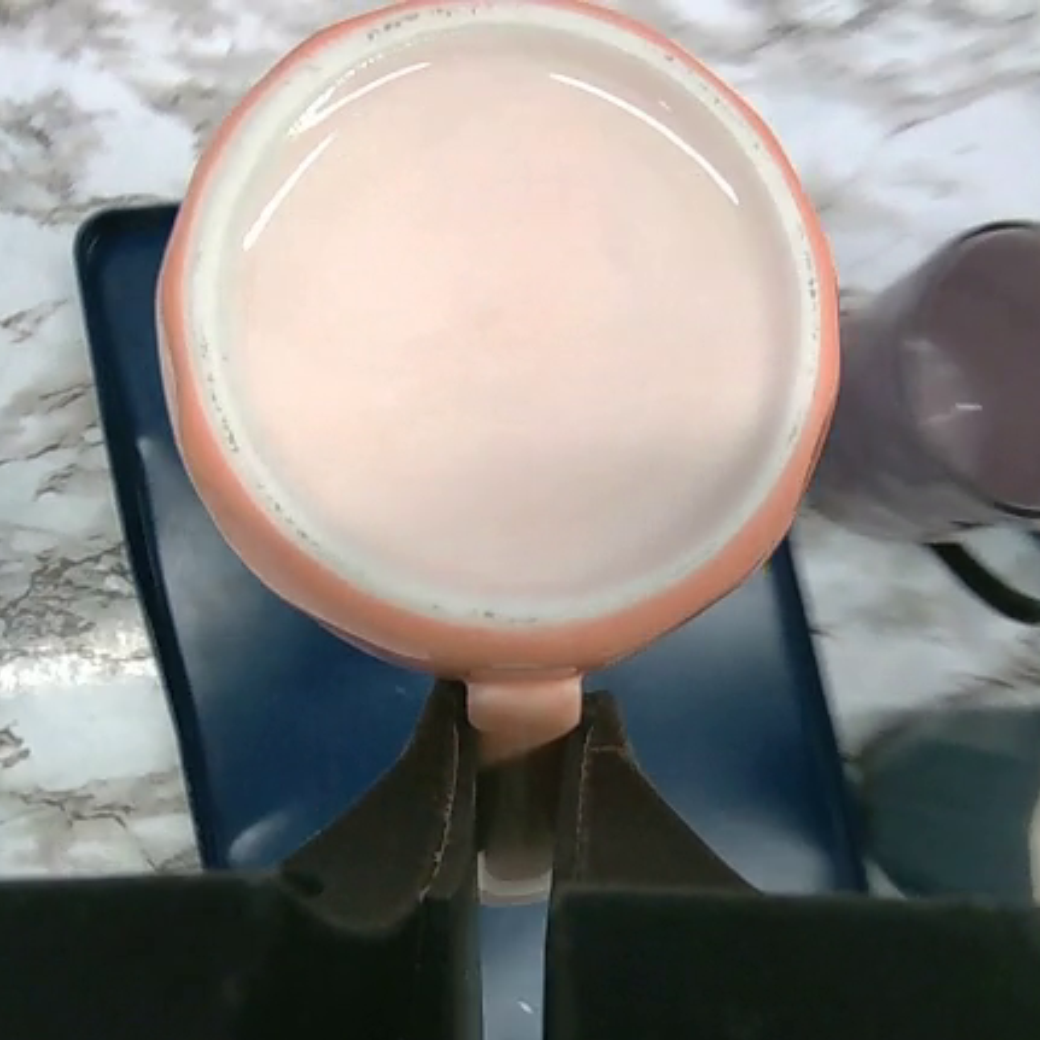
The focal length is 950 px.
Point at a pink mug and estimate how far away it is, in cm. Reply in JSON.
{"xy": [498, 300], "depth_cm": 10.7}
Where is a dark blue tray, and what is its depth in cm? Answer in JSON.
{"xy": [288, 717], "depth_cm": 30.4}
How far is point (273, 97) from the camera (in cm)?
10.3
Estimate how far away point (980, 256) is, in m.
0.285
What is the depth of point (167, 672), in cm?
29.6
